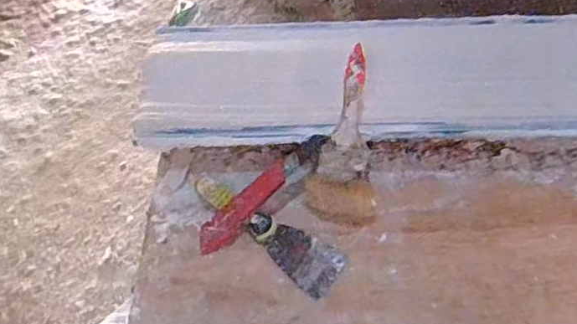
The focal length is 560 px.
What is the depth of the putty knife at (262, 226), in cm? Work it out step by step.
Edges: (270, 167), (317, 300)
True size parallel to the image plane ~ 16.4 cm
Size in pixels = sqrt((317 - 270)**2 + (300 - 167)**2) = 141 px
Depth = focal length * true size / size in pixels = 560 * 16.4 / 141 = 65.1 cm
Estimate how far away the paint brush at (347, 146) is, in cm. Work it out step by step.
Edges: (356, 43), (366, 224)
True size parallel to the image plane ~ 21.2 cm
Size in pixels = sqrt((366 - 356)**2 + (224 - 43)**2) = 181 px
Depth = focal length * true size / size in pixels = 560 * 21.2 / 181 = 65.6 cm
